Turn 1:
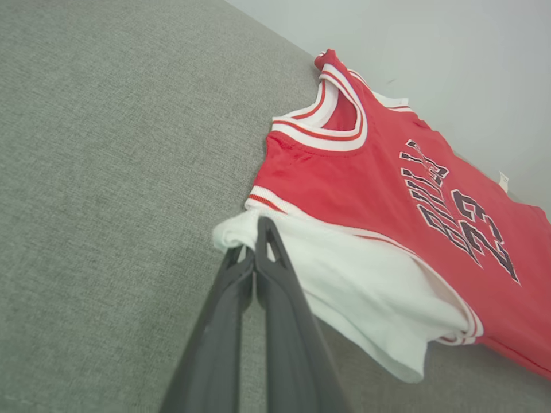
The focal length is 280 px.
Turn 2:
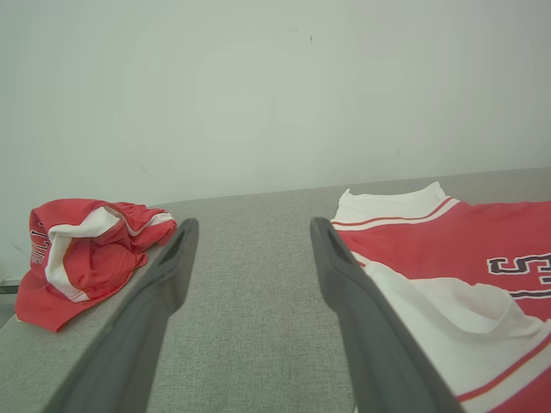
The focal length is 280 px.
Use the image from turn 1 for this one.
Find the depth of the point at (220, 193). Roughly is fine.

The depth is 175 mm.

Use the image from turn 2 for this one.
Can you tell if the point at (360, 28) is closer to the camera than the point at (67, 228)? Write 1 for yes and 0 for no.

0

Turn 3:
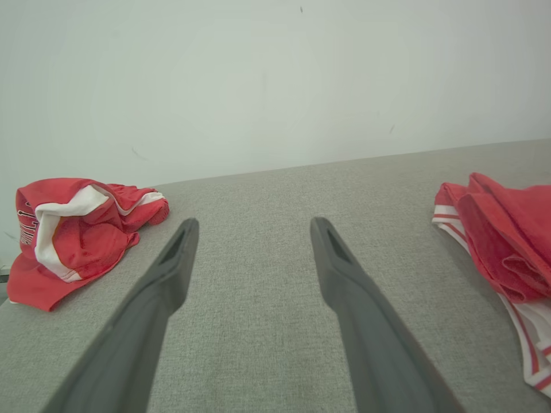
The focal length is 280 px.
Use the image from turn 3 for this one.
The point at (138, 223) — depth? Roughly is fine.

It's 347 mm away.

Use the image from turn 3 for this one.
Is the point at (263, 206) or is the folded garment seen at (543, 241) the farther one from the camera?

The point at (263, 206), I'd say.

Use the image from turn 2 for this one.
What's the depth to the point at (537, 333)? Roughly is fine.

201 mm from the camera.

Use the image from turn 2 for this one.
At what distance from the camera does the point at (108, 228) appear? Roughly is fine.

About 286 mm.

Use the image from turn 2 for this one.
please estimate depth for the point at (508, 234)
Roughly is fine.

Somewhere near 311 mm.

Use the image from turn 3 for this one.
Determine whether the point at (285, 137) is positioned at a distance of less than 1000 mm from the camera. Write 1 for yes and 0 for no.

1

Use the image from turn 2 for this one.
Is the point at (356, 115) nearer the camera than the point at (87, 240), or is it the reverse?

The point at (87, 240) is closer.

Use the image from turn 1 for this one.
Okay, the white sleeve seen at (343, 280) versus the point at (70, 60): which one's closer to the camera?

The nearer one is the white sleeve seen at (343, 280).

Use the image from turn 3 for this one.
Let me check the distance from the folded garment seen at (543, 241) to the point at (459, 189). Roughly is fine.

My estimate is 88 mm.

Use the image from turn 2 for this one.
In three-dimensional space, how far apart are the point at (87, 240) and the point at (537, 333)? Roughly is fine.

Approximately 407 mm.

